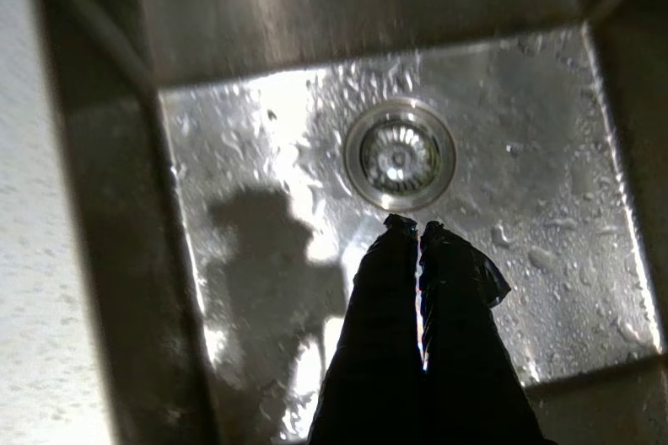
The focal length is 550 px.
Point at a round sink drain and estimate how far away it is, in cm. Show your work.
Location: (398, 143)
Edges: (378, 104), (419, 207)
Apparent span = sqrt((419 - 378)^2 + (207 - 104)^2) = 111 px
True span: about 11.7 cm
Distance = focal length * true span / apparent span = 550 * 11.7 / 111 = 58.0 cm
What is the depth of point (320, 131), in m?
0.572
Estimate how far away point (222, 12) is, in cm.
44.5
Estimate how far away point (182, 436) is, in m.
0.444
